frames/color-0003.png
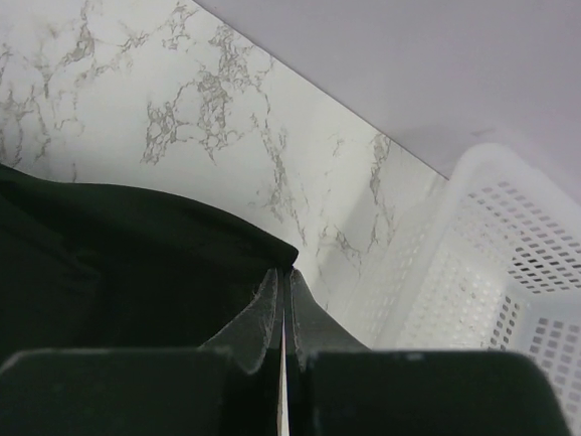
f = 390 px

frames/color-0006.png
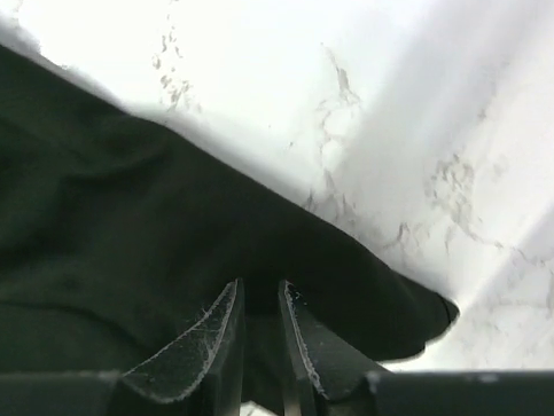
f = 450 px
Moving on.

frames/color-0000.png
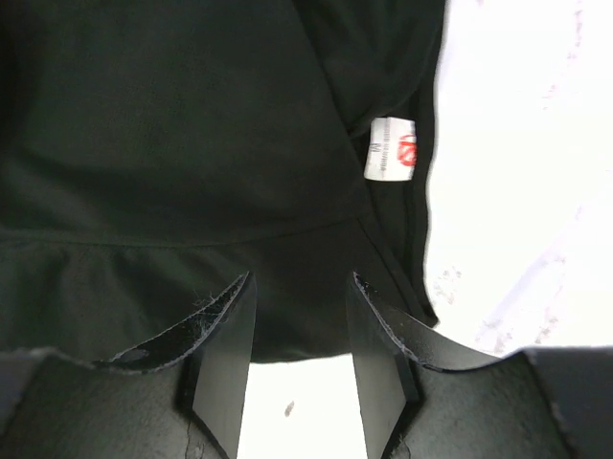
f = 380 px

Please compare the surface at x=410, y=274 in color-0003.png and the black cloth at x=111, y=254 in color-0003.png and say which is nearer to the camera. The surface at x=410, y=274 in color-0003.png
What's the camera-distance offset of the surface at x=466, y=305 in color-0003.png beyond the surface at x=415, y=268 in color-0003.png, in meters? Approx. 0.14 meters
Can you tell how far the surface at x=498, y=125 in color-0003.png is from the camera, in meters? Approx. 0.30 meters
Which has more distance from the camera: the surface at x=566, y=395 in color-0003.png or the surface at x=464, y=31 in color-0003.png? The surface at x=566, y=395 in color-0003.png
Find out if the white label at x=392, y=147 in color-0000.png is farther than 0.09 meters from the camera Yep
